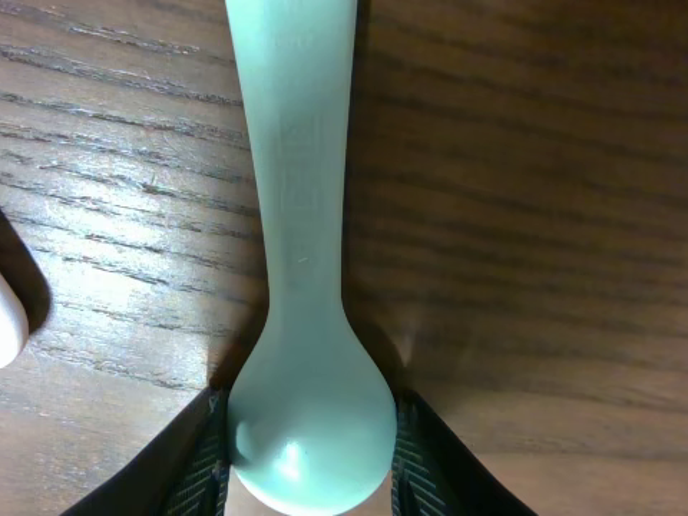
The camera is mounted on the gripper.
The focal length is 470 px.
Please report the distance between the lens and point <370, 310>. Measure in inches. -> 3.4
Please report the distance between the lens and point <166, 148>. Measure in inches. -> 2.8
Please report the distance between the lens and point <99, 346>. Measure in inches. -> 3.5
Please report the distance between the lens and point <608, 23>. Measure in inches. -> 2.7
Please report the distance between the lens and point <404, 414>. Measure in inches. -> 3.3
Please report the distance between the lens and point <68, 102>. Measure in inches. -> 2.7
